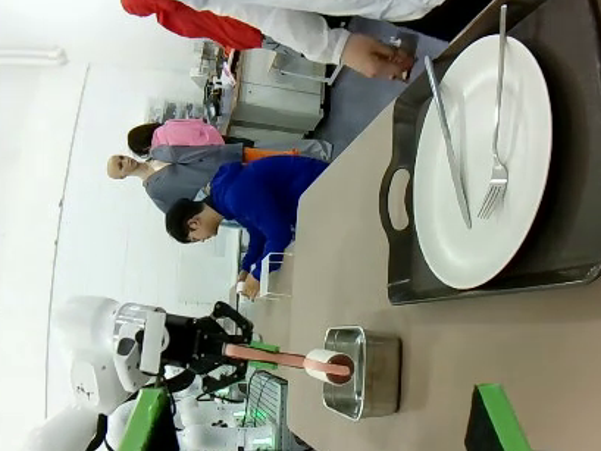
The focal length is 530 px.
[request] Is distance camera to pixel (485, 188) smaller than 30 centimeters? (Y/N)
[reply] N
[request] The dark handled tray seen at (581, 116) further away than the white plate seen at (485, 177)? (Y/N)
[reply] N
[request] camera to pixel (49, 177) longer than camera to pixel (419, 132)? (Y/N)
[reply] Y
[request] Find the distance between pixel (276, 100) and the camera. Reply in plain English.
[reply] Relative to the camera, pixel (276, 100) sits at a depth of 455.5 centimeters.
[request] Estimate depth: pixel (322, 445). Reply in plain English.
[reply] In camera coordinates, pixel (322, 445) has a depth of 96.1 centimeters.
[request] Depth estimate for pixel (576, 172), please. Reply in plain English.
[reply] Pixel (576, 172) appears at a camera distance of 38.4 centimeters.
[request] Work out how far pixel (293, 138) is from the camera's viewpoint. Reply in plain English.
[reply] In this image, the depth of pixel (293, 138) is roughly 489.0 centimeters.
